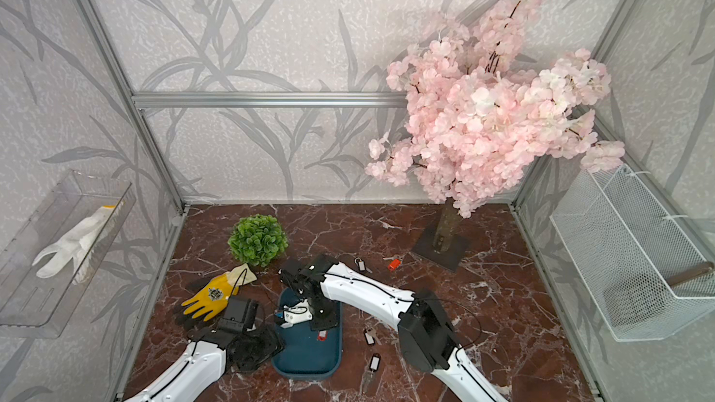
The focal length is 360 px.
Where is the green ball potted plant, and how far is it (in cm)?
(259, 240), 95.7 cm
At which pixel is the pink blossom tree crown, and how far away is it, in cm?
(467, 142), 67.0 cm
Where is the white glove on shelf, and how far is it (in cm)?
(79, 246), 64.6 cm
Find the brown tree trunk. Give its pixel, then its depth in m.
(442, 241), 1.054 m
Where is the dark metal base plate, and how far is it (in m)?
(452, 258), 1.084 m
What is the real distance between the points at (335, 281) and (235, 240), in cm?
40.7
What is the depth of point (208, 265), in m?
1.08
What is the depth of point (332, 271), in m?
0.70
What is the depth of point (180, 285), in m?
1.03
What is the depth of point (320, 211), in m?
1.22
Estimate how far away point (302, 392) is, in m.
0.84
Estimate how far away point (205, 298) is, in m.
0.97
